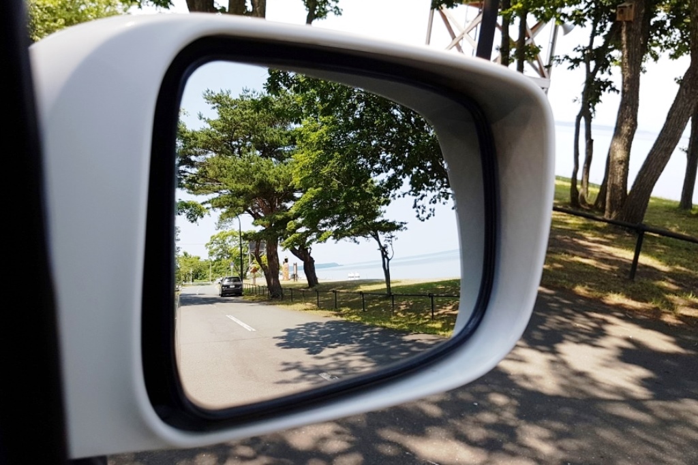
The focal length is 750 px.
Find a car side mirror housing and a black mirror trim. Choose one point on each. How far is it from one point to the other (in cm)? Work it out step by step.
Car side mirror housing: at (135, 214), depth ~ 29.8 cm
Black mirror trim: at (163, 231), depth ~ 31.6 cm
Gap across the image ~ 0.9 cm
Depth gap = 31.6 - 29.8 = 1.8 cm
Total distance = sqrt(gap across the image**2 + depth gap**2) = sqrt(0.9**2 + 1.8**2) = 2.0 cm
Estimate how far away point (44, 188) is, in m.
0.288
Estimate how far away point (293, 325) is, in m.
0.387
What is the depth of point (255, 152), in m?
0.409
